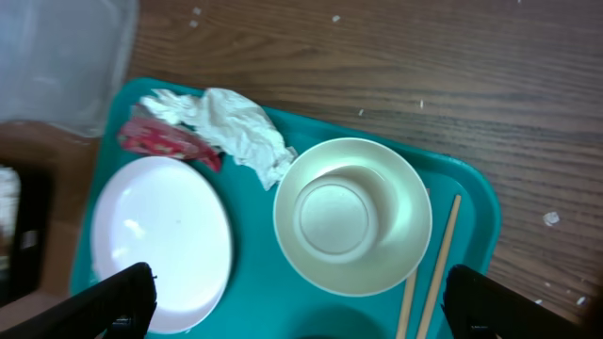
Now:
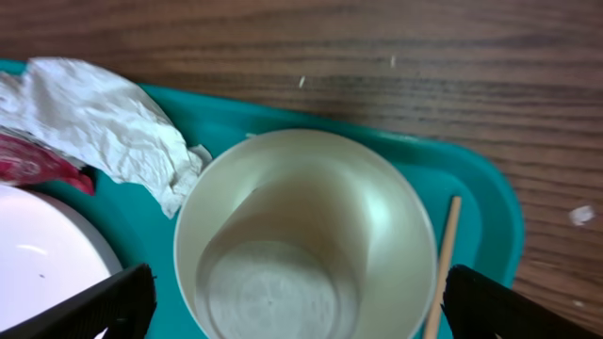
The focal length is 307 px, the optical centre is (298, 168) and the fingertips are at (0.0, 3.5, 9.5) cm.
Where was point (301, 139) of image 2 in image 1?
[355, 144]
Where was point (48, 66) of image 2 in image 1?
[215, 92]
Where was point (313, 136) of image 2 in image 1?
[364, 144]
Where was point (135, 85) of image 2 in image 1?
[259, 106]
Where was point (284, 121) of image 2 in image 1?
[347, 134]
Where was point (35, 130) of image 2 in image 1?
[206, 126]
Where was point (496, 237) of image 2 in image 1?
[483, 226]
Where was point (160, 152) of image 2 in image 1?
[268, 147]
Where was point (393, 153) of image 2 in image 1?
[416, 162]
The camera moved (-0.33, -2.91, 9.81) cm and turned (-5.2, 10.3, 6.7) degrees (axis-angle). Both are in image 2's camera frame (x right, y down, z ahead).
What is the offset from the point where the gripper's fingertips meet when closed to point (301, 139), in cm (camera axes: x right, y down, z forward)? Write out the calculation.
Match in image 1: (355, 144)
Lens distortion: small
With the camera's turn undone = (355, 144) rotated by (5.2, -10.3, -6.7) degrees = (295, 113)
Disparity in y = 113 - 139 = -26 px
Pixels from centre = 113 - 168 = -55 px
Depth = (focal length * move down - pixels from centre * move ahead) / disparity = (307 * (-2.91) - (-55) * 9.81) / (-26) = (-893.37 - (-539.55)) / (-26) = -353.82 / (-26) = 13.6 cm
Right of the camera = (x - centre x) * depth / focal length = (301 - 298) * 13.6 / 307 = 0.1 cm
Down from the camera = (y - centre y) * depth / focal length = (139 - 168) * 13.6 / 307 = -1.3 cm
Offset = (right, down, depth) - fingertips = (0.1, -1.3, 13.6) - (0.0, 3.5, 9.5) = (0.1, -4.8, 4.1) cm
Would closing now pinch that exact spot? no
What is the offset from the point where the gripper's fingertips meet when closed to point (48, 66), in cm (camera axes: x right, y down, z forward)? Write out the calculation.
Match in image 1: (215, 92)
Lens distortion: small
With the camera's turn undone = (215, 92) rotated by (5.2, -10.3, -6.7) degrees = (138, 70)
Disparity in x = 138 - 48 = 90 px
Pixels from centre = 138 - 298 = -160 px
Depth = (focal length * move right - pixels from centre * move ahead) / disparity = (307 * (-0.33) - (-160) * 9.81) / 90 = (-101.31 - (-1569.6)) / 90 = 1468.29 / 90 = 16.3 cm
Right of the camera: about -13.5 cm
Down from the camera: about -5.5 cm
Offset = (right, down, depth) - fingertips = (-13.5, -5.5, 16.3) - (0.0, 3.5, 9.5) = (-13.5, -9.0, 6.8) cm
Would closing now pinch that exact spot? no
